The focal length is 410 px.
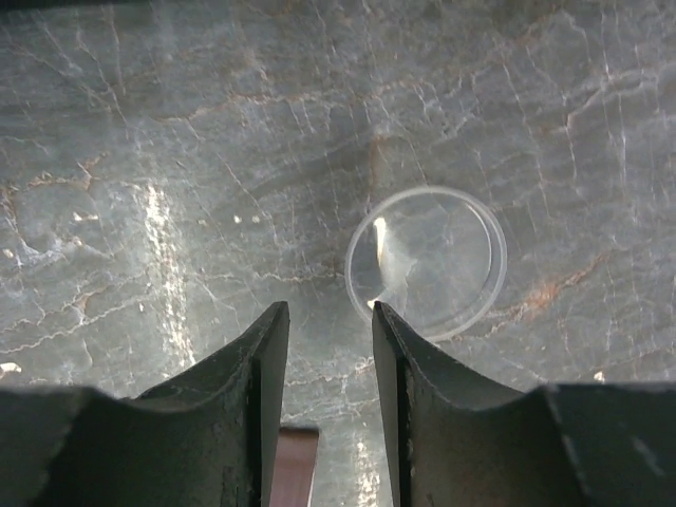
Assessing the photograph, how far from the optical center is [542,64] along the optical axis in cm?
15.5

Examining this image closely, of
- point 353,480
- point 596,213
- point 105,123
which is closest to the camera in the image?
point 105,123

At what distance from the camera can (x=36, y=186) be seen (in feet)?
0.499

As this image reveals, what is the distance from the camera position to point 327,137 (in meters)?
0.156

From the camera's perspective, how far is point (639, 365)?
197 mm

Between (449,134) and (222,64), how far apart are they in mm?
88

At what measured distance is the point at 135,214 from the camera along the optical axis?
0.519 feet

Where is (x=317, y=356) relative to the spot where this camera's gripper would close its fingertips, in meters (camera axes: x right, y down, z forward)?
(-0.006, 0.024, 0.032)

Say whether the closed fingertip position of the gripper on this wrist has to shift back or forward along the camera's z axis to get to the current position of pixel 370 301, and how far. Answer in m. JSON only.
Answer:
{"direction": "forward", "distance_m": 0.027}

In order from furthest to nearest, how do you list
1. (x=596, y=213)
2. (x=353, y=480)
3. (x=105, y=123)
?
(x=353, y=480) → (x=596, y=213) → (x=105, y=123)

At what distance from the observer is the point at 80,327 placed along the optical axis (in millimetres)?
169

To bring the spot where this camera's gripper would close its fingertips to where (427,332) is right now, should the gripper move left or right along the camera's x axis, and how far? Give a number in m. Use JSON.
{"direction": "right", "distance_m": 0.042}

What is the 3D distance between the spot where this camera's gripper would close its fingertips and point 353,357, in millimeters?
43

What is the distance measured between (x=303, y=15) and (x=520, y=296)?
14.3 centimetres

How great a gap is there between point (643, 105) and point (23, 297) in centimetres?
25.9

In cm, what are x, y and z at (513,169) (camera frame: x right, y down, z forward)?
(7.1, -3.4, 16.5)

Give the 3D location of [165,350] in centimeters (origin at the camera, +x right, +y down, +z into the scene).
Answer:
(-7.3, 4.1, 17.5)

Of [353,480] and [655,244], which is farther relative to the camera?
[353,480]

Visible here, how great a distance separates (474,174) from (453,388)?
11.1 cm

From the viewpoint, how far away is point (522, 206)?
170mm

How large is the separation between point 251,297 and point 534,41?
147 millimetres

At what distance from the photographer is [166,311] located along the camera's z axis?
0.170 meters

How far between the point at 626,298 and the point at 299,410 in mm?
157

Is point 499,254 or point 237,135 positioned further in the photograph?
point 499,254

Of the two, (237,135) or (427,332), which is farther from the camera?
(427,332)

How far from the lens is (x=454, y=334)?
0.183m

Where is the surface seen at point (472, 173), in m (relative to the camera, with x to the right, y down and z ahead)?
(0.054, -0.032, 0.164)
